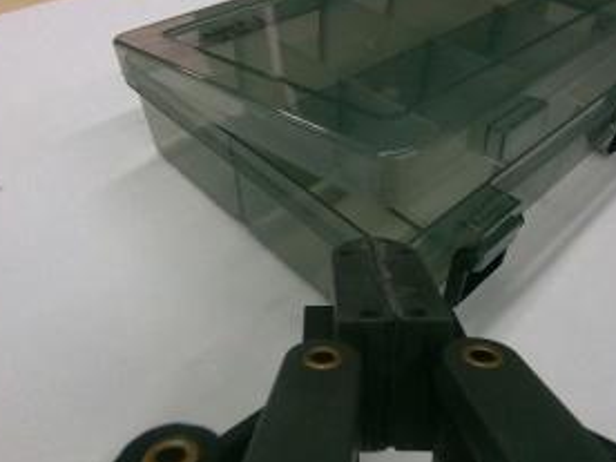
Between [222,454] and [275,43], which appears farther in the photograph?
[275,43]

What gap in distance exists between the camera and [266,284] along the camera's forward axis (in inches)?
6.20

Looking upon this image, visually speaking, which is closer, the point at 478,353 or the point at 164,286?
the point at 478,353

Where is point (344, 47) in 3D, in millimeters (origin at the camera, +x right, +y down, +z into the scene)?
(17, -83, 222)

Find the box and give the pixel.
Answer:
(396,101)

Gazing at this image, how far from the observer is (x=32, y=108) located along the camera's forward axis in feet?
0.747

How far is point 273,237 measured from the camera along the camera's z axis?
16.0 cm

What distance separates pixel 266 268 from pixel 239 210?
0.078 feet

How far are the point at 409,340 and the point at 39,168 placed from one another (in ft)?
0.587

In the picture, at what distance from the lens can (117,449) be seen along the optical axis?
0.121 meters

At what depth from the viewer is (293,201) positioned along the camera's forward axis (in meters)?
0.127

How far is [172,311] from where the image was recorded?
0.150 meters

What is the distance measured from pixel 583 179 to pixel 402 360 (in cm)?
16.2

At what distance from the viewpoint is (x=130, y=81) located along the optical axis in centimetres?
17.8

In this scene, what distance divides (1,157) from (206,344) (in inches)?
5.06

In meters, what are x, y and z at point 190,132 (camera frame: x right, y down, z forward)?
(-0.040, -0.033, 0.168)

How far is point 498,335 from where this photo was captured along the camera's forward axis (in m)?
0.143
